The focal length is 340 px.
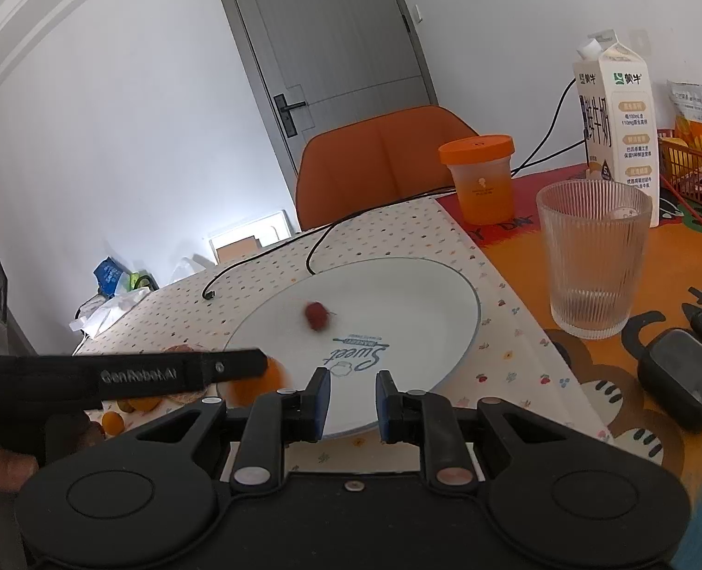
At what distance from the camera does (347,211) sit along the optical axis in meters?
0.769

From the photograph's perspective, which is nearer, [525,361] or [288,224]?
[525,361]

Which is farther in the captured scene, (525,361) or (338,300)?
(338,300)

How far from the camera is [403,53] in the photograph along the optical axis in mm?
1466

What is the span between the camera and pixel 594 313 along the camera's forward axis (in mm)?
197

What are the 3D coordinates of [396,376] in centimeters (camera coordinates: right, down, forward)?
(3.2, 6.4, 23.4)

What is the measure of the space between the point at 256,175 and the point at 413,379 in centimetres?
170.2

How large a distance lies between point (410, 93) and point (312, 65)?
1.702 ft

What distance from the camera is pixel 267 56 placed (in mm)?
1415

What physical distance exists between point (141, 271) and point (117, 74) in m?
1.218

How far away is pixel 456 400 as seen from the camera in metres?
0.205

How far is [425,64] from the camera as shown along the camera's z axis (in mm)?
1488

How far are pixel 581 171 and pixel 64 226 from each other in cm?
257.1

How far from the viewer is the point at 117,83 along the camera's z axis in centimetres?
135.0

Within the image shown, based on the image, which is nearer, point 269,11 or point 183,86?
point 269,11

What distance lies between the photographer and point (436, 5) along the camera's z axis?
105.9 cm

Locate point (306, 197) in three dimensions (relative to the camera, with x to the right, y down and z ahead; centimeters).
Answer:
(-10.0, -19.6, 75.0)

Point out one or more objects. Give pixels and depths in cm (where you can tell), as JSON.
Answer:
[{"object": "ribbed glass", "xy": [593, 257]}, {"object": "orange-lidded tub", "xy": [481, 178], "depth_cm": 39.2}, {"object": "milk carton", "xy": [614, 128], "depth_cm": 24.9}]
